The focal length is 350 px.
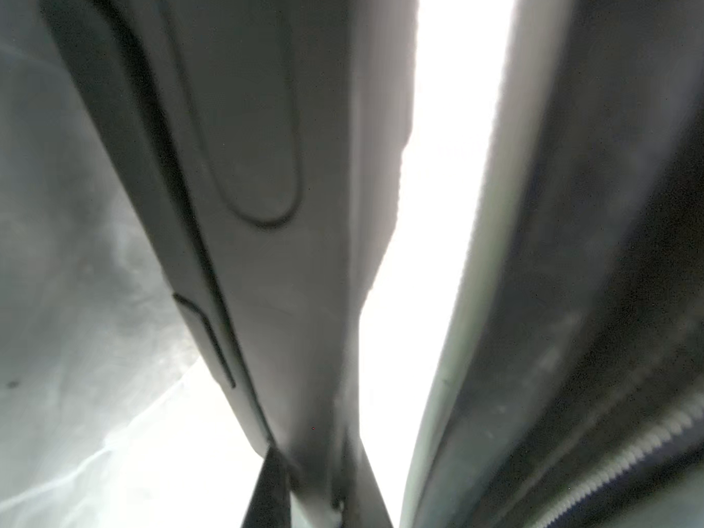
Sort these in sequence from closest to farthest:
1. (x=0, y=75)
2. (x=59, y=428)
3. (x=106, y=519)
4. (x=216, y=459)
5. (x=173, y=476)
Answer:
(x=0, y=75) < (x=59, y=428) < (x=106, y=519) < (x=173, y=476) < (x=216, y=459)

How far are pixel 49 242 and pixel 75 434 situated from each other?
0.051 meters

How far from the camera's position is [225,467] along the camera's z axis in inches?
6.69

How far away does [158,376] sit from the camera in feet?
0.374

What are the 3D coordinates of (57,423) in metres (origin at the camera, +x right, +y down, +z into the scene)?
(-0.076, 0.038, 0.083)

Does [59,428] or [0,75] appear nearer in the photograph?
[0,75]

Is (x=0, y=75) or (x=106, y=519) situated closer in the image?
(x=0, y=75)

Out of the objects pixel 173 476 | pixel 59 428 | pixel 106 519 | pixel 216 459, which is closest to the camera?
pixel 59 428

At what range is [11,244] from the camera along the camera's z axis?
6.6 cm

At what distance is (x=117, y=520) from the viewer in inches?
4.30

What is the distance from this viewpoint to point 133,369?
10.3 centimetres

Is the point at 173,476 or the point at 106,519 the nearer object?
the point at 106,519

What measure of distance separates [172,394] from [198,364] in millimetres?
14

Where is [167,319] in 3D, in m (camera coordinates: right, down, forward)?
(-0.063, 0.018, 0.113)

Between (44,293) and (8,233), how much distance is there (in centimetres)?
1.5

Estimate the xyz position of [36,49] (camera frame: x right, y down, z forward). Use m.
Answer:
(-0.064, -0.041, 0.063)

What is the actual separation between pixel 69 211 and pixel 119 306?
0.029m

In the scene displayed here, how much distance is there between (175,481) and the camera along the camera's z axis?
0.134 m

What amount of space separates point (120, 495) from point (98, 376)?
0.045 meters

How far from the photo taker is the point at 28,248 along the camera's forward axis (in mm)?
69

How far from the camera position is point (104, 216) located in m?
0.085

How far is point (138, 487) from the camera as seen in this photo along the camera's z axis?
4.56 inches
